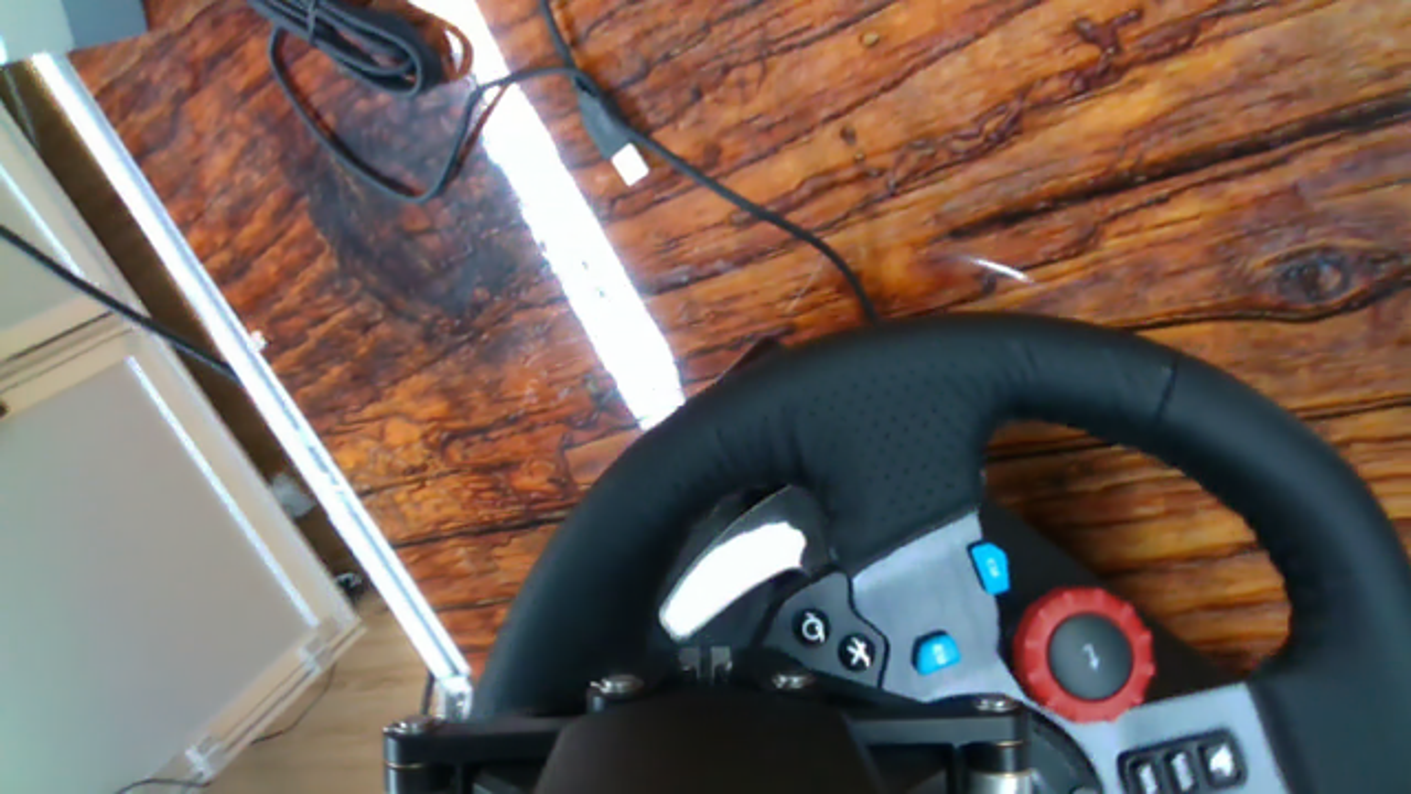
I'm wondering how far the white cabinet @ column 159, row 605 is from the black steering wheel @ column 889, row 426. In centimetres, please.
about 187.6 centimeters
